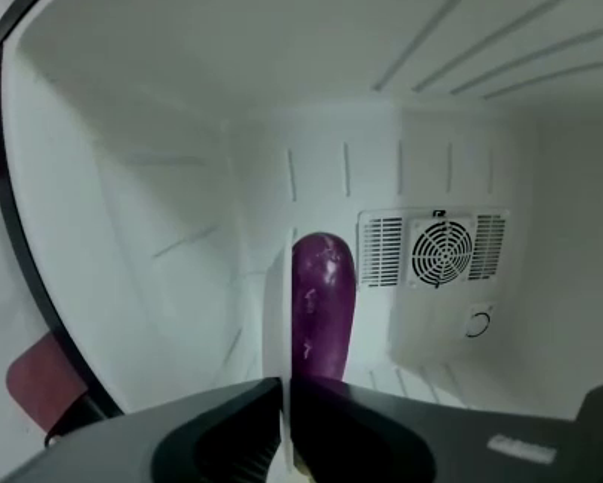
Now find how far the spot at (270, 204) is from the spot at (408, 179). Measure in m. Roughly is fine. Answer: 0.16
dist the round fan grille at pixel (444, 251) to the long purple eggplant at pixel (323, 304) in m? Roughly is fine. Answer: 0.23
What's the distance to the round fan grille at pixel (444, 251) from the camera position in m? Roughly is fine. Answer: 0.26
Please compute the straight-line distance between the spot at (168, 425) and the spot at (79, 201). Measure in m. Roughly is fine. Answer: 0.10
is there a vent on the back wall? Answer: Yes, there is.
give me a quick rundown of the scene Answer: The camera is looking into a white, ribbed compartment that resembles a small fridge, with a round fan grille and slatted vents on the back wall. A glossy purple eggplant is at the dark gripper jaws, next to a thin white edge. The rest of the compartment looks empty.
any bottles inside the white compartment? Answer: No, there are no bottles in it.
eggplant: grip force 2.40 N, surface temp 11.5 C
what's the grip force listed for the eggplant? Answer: 2.40 N
